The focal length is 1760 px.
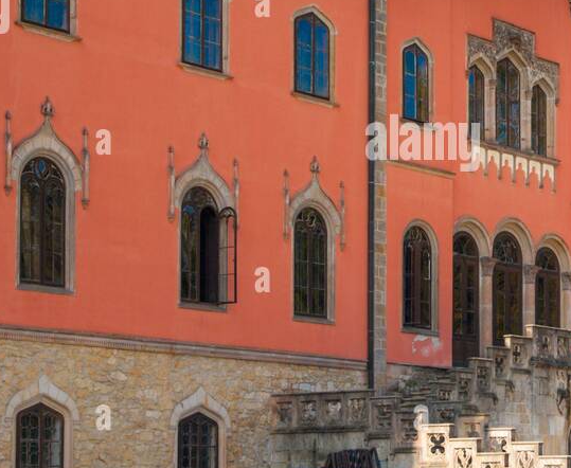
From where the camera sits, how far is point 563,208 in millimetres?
40494

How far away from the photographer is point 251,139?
109 ft

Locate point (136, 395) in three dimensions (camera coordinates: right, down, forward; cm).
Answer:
(-252, 274, 3023)

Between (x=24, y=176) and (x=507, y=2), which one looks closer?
(x=24, y=176)

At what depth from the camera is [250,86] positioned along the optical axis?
33159 mm

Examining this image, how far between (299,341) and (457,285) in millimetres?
5468

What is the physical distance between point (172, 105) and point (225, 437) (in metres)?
6.04

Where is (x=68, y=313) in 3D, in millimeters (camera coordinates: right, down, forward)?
(-3551, 1309, 29278)

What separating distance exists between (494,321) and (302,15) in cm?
846

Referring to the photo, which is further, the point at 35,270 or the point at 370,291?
the point at 370,291

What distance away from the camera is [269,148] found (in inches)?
1317

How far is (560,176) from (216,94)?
11170 mm

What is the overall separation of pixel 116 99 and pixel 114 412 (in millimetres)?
5351

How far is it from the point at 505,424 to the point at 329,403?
396 cm

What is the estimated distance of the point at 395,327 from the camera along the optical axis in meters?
35.7

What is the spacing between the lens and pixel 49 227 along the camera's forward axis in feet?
96.2

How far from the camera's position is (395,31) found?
36.4m

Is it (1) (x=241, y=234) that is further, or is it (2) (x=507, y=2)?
(2) (x=507, y=2)

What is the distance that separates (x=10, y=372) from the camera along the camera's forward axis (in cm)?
2820

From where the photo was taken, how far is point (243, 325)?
107 ft

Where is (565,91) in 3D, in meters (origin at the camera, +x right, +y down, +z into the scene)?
(6.52, -3.33, 40.67)
